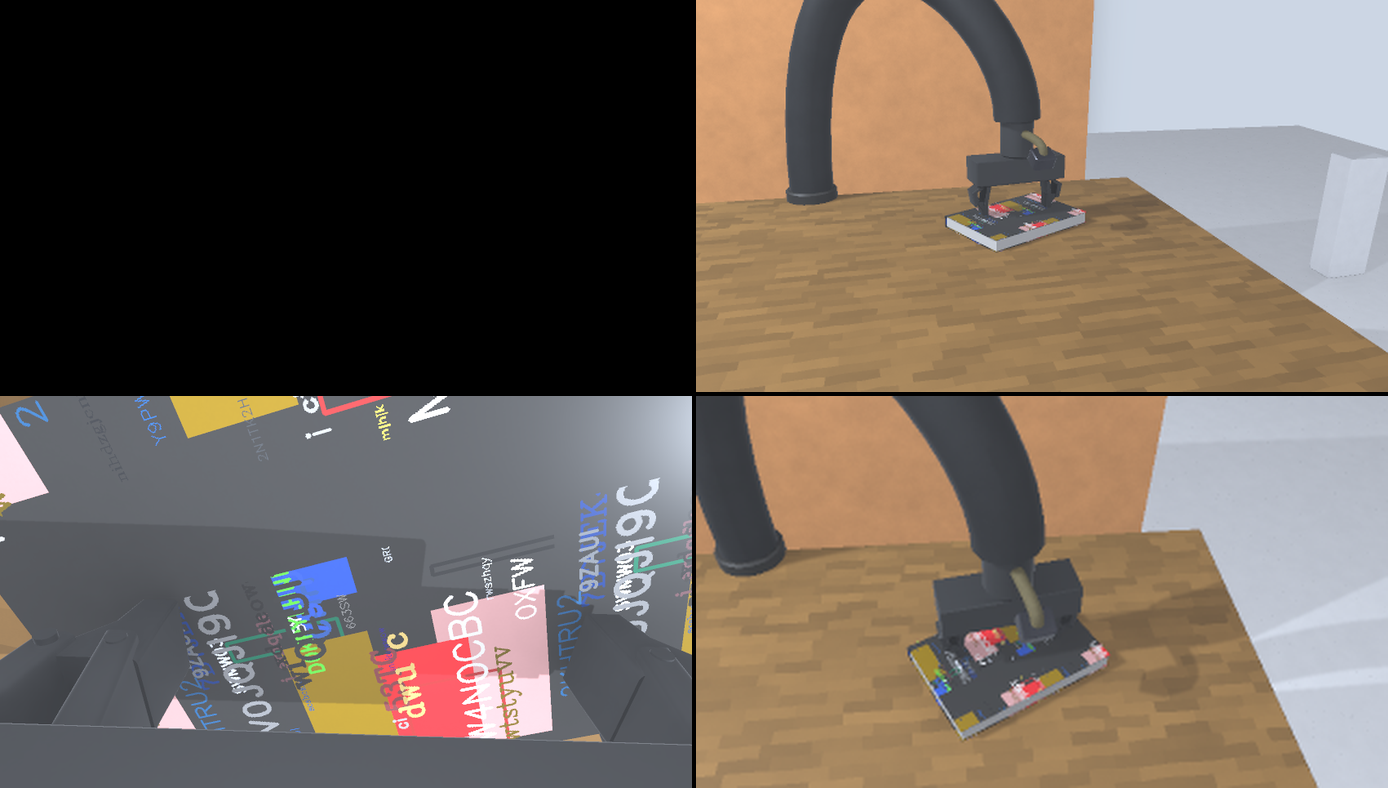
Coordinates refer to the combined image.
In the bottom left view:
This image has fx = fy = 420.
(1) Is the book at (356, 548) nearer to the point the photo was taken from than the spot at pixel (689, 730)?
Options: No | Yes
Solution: No
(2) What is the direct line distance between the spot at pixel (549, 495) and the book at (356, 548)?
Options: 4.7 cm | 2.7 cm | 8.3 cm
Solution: 4.7 cm
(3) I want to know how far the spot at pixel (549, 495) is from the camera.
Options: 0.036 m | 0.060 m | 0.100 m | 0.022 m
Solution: 0.100 m
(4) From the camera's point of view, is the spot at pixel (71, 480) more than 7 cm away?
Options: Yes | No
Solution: Yes
